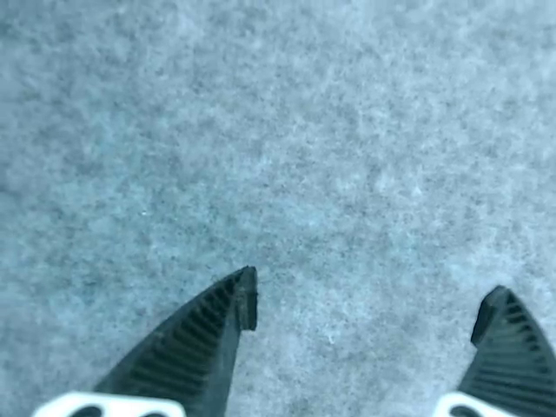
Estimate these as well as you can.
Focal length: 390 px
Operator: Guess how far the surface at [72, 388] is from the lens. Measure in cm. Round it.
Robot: 12 cm
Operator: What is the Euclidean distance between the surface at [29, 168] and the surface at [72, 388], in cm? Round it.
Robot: 7 cm
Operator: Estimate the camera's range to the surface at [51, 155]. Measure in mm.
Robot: 123 mm
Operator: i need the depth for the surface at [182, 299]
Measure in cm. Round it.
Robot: 12 cm
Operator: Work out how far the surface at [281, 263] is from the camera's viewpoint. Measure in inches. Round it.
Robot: 5 in
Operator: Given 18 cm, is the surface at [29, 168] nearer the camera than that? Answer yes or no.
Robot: yes
